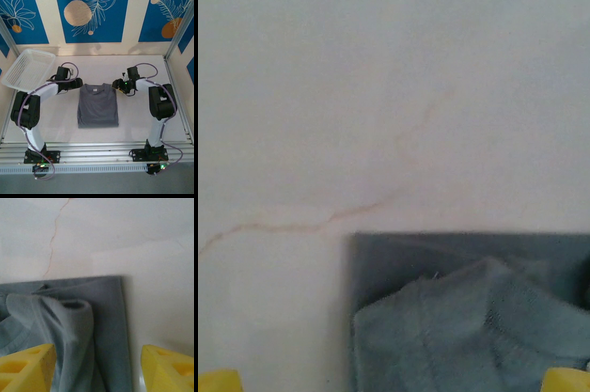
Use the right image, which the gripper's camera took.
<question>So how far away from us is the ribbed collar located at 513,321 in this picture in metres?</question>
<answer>0.159</answer>
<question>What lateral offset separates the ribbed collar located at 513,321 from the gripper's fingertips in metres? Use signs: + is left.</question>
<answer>-0.046</answer>
